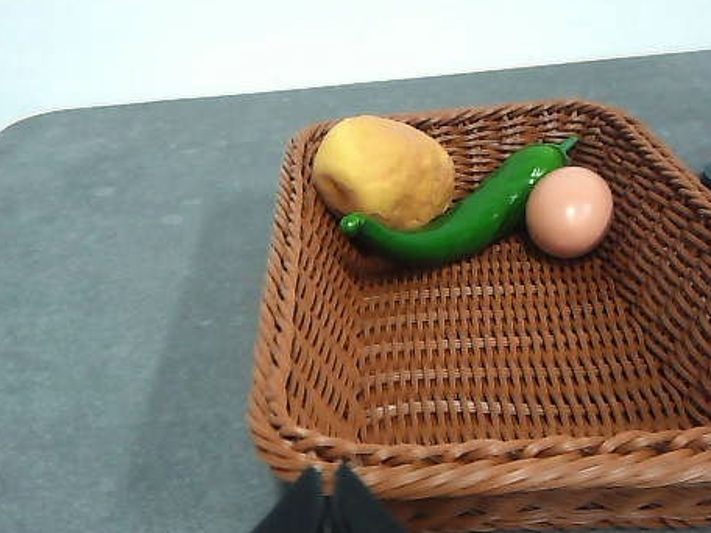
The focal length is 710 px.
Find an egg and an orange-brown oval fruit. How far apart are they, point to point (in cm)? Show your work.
Egg: at (571, 212), depth ≈ 35.4 cm
Orange-brown oval fruit: at (385, 169), depth ≈ 34.6 cm
Offset across the image ≈ 9.5 cm
Depth offset = 35.4 − 34.6 = 0.8 cm
Straight-line distance = √(offset across the image² + depth offset²) = √(9.5² + 0.8²) = 9.5 cm
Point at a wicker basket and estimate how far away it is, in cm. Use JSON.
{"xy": [521, 463], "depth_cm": 19.6}
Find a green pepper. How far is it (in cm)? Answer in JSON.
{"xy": [465, 222], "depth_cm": 37.1}
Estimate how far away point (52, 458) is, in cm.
30.1
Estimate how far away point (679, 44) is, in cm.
69.9
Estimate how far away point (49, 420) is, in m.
0.322
